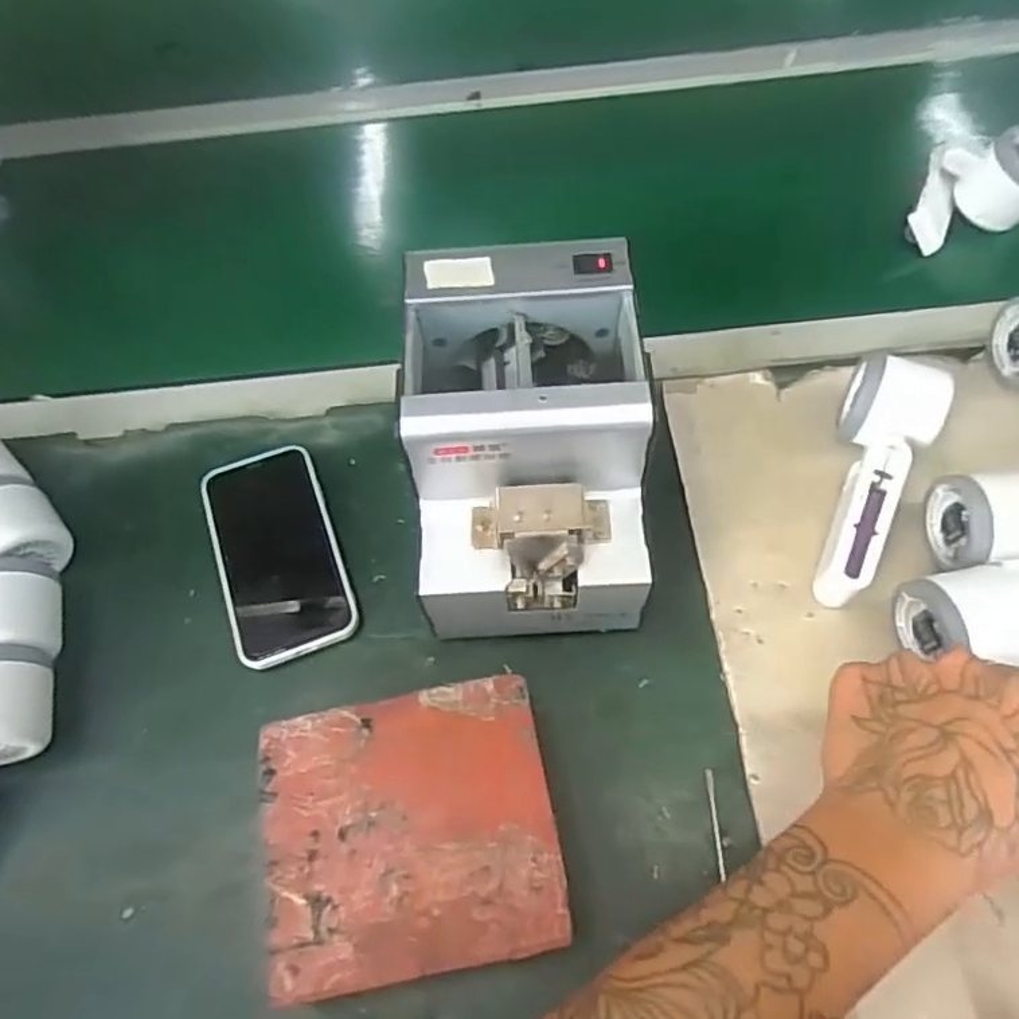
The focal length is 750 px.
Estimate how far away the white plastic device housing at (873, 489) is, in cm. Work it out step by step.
Edge pixels: (913, 360), (830, 609)
Physical span across the line of sight ≈ 16.1 cm
Span in pixels = √((913 − 830)² + (609 − 360)²) = 262 px
Depth = focal length × physical span / span in pixels = 750 × 16.1 / 262 = 46.1 cm
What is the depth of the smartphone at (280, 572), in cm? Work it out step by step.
Edge pixels: (242, 458), (304, 656)
Physical span across the line of sight ≈ 13.2 cm
Span in pixels = √((304 − 242)² + (656 − 458)²) = 207 px
Depth = focal length × physical span / span in pixels = 750 × 13.2 / 207 = 47.8 cm
